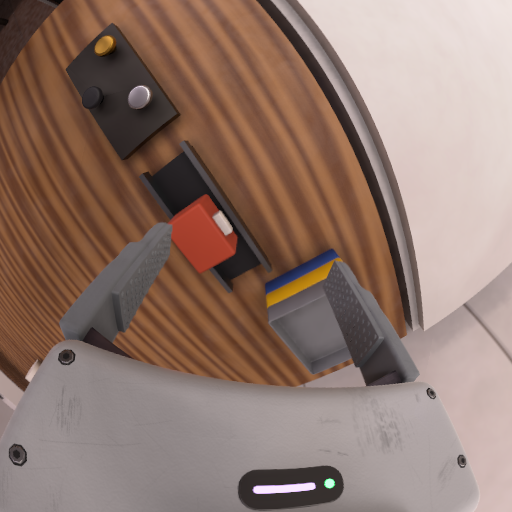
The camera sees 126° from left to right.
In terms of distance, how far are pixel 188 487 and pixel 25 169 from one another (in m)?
0.578

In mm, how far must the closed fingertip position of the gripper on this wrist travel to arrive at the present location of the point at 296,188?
231

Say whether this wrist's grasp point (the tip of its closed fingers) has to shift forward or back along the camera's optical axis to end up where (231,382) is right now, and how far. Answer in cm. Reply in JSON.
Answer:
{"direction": "back", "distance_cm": 10.1}

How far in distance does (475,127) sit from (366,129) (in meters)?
0.245

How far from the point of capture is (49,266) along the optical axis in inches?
15.56

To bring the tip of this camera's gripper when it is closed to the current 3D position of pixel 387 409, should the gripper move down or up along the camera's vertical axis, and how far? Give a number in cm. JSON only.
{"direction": "down", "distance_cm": 3.6}

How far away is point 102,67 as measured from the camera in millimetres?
217

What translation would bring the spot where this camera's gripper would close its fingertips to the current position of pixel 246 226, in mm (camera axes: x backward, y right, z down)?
(-219, -13, -48)

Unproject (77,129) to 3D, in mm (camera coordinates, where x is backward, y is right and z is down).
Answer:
(-274, -304, -216)

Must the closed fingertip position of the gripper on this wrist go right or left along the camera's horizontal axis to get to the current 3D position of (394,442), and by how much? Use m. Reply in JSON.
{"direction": "right", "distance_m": 0.033}

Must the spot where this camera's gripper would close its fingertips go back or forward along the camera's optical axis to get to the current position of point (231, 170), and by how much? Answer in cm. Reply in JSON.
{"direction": "forward", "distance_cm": 18.2}

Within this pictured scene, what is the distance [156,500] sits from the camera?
0.061 feet

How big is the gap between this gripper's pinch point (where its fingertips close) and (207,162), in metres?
0.234

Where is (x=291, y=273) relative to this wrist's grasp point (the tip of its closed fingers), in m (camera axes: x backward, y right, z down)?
(-0.250, 0.063, 0.029)

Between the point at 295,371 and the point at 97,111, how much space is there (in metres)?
0.698

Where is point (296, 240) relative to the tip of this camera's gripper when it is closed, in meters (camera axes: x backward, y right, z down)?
(-0.237, 0.069, -0.027)

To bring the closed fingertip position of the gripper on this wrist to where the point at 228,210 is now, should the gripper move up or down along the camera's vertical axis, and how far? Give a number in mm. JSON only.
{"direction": "up", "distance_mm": 66}

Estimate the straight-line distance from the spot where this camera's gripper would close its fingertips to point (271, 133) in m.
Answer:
0.238

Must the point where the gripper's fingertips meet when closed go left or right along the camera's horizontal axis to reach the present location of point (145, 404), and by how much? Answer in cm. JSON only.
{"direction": "left", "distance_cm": 1.8}

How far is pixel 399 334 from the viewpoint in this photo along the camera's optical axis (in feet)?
1.683
